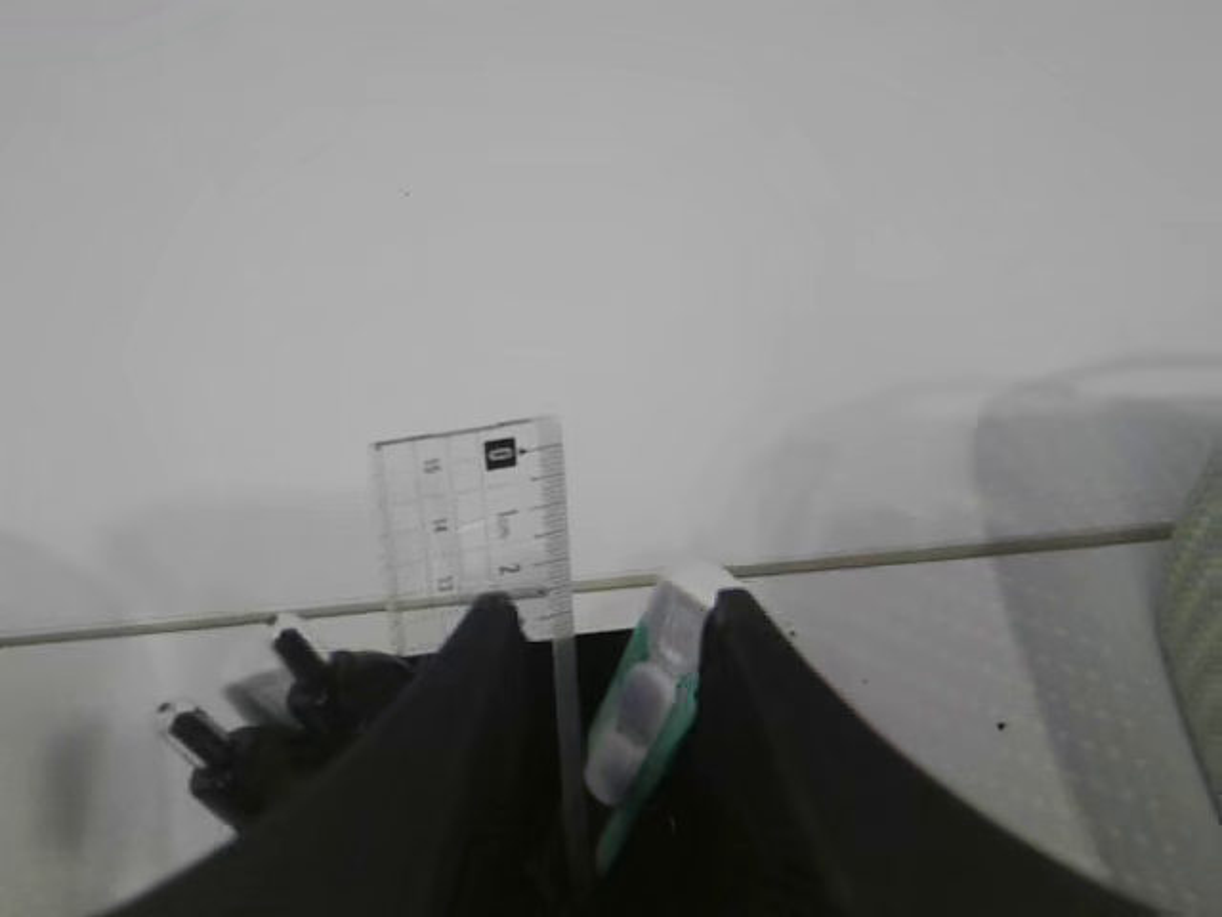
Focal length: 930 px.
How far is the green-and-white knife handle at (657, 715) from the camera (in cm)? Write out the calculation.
True size: about 1.4 cm
Opposite edges: (607, 694), (686, 728)
Size in the image = sqrt((686 - 607)^2 + (728 - 694)^2) = 86 px
Depth = focal length * true size / size in the image = 930 * 1.4 / 86 = 15.1 cm
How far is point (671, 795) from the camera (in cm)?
17.0
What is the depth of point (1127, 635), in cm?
26.6
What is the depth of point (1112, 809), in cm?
23.6
